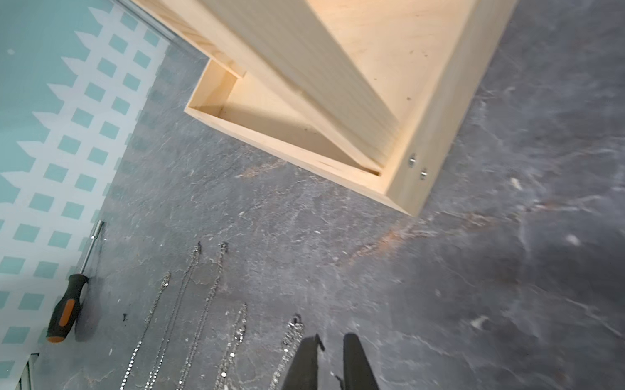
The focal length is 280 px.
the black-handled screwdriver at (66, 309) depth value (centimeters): 46.4
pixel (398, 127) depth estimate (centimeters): 12.8
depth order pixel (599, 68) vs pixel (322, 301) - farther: pixel (322, 301)
